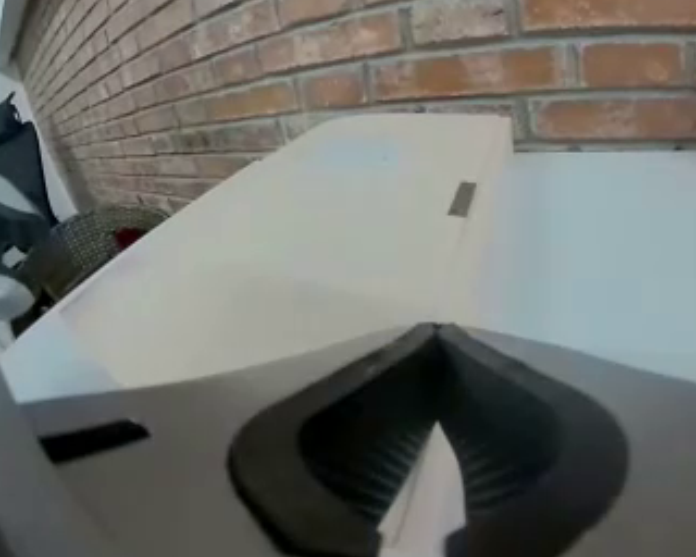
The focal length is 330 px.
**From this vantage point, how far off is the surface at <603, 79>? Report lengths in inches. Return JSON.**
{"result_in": 8.2}

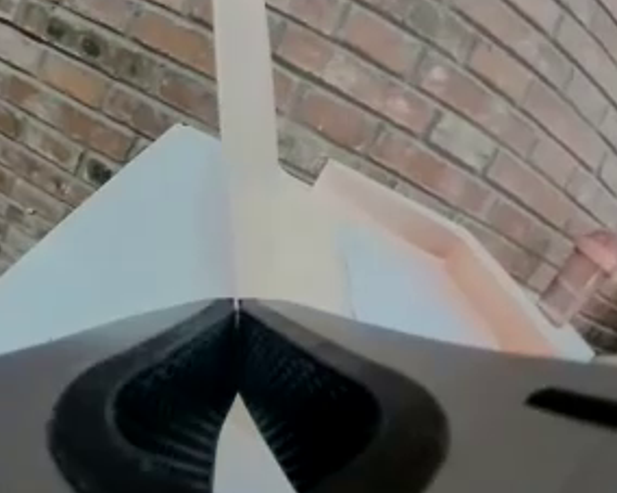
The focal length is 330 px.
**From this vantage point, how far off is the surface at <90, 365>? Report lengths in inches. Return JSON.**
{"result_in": 2.6}

